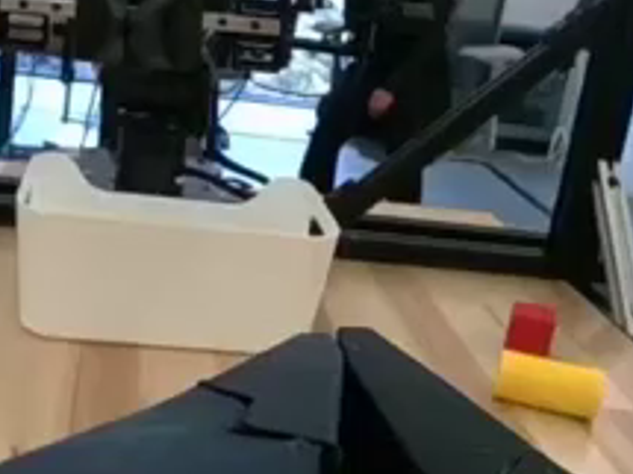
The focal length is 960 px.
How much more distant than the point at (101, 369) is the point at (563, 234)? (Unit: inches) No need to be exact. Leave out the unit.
12
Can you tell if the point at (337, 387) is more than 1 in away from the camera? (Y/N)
Y
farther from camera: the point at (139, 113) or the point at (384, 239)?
point at (384, 239)
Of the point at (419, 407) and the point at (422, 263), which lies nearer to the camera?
point at (419, 407)
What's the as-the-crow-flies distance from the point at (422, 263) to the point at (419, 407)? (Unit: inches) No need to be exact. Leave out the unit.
29
